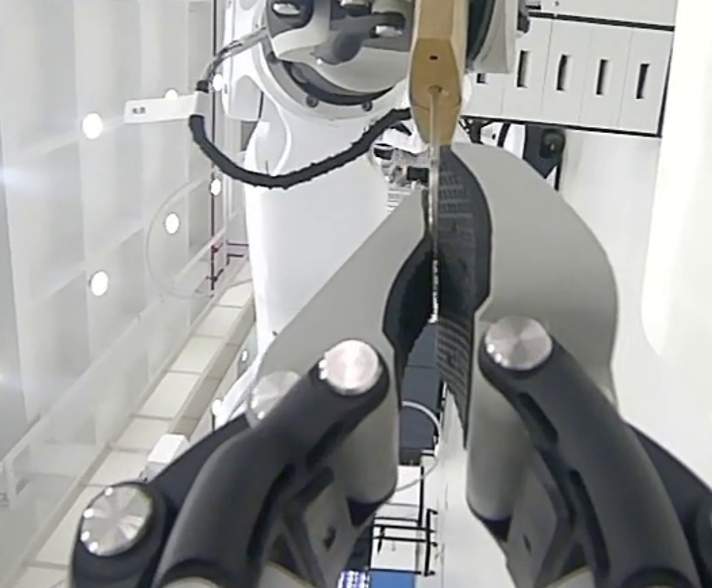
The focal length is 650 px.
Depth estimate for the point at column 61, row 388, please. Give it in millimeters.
About 5193 millimeters.
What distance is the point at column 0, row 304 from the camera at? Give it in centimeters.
The point at column 0, row 304 sits about 443.1 centimeters away.
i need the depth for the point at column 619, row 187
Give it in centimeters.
242.8 centimeters from the camera.
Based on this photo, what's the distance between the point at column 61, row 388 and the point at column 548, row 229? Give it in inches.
I'd say 221.3 inches.
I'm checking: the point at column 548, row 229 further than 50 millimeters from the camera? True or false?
true
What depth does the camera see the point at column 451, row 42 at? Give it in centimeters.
That's 11.7 centimeters.
